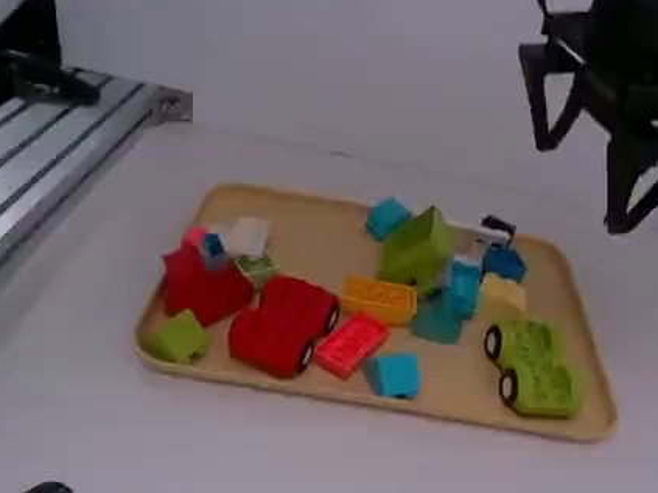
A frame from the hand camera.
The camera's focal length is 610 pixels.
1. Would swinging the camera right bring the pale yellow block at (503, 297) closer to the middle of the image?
Yes.
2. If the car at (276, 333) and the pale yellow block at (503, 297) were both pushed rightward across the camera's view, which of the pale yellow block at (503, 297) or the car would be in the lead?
The pale yellow block.
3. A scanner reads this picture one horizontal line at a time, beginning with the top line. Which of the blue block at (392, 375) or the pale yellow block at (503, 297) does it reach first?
The pale yellow block.
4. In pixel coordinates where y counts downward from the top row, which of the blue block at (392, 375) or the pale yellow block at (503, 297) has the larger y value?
The blue block.
